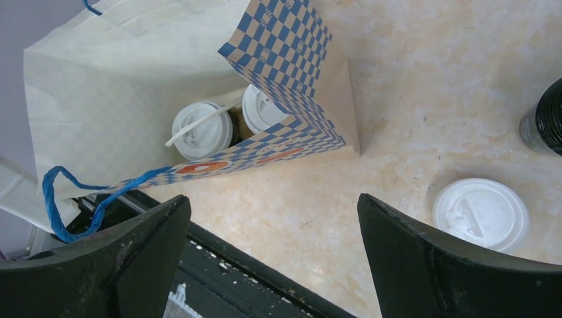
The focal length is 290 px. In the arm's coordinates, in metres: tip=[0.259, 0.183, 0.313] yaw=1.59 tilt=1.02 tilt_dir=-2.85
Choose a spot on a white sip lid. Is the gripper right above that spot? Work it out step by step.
White sip lid: pixel (480, 213)
Going straight down, the gripper lands at: (357, 192)
Offset right in the image ~ 0.148 m
Offset up in the image ~ -0.023 m
Image right, in the arm's axes = (cos(yaw), sin(yaw)) = (cos(1.59), sin(1.59)) = (-0.019, 1.000)
Image up, in the arm's axes = (-sin(yaw), cos(yaw)) = (-1.000, -0.019)
Move = offset right * image right + offset up * image up = 0.148 * (-0.019, 1.000) + (-0.023) * (-1.000, -0.019) = (0.020, 0.148) m
Target = tip + move = (0.259, 0.183) + (0.020, 0.148) = (0.279, 0.331) m
Distance to move = sqrt(0.020**2 + 0.148**2) = 0.149 m
Lined up (within 0.02 m)? 0.149 >= 0.02, so no
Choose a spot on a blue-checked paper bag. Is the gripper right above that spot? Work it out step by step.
Blue-checked paper bag: pixel (281, 51)
Going straight down, the gripper lands at: (357, 192)
Offset right in the image ~ -0.035 m
Offset up in the image ~ 0.130 m
Image right, in the arm's axes = (cos(yaw), sin(yaw)) = (cos(1.59), sin(1.59)) = (-0.019, 1.000)
Image up, in the arm's axes = (-sin(yaw), cos(yaw)) = (-1.000, -0.019)
Move = offset right * image right + offset up * image up = -0.035 * (-0.019, 1.000) + 0.130 * (-1.000, -0.019) = (-0.129, -0.037) m
Target = tip + move = (0.259, 0.183) + (-0.129, -0.037) = (0.130, 0.146) m
Distance to move = sqrt((-0.129)**2 + (-0.037)**2) = 0.134 m
Lined up (within 0.02 m)? 0.134 >= 0.02, so no
